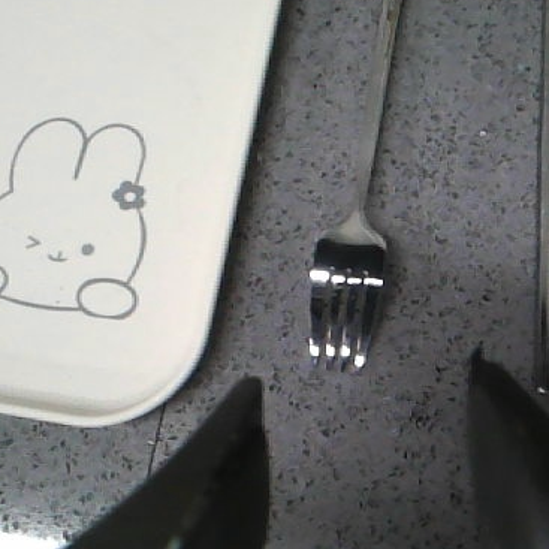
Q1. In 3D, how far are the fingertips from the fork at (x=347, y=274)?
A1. 126 millimeters

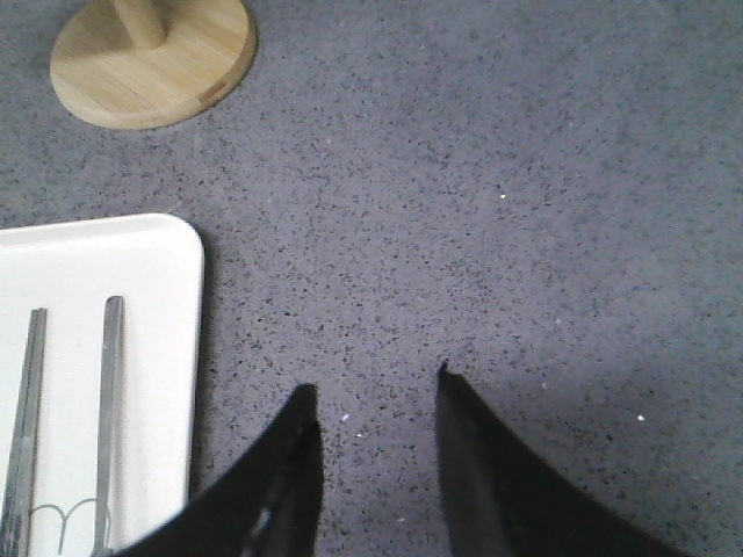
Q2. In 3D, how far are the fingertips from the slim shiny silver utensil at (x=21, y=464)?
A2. 256 millimeters

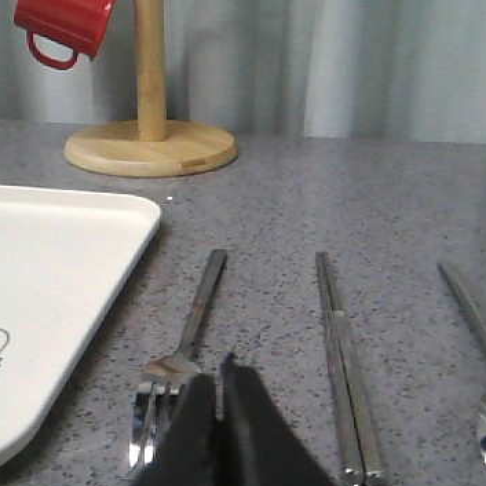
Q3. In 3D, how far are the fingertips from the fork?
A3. 148 millimeters

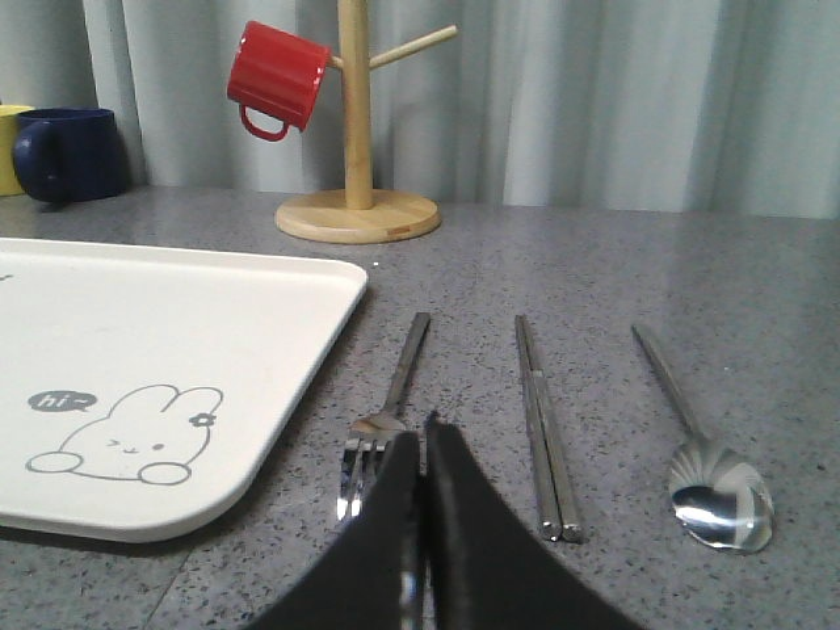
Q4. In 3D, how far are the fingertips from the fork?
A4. 148 millimeters

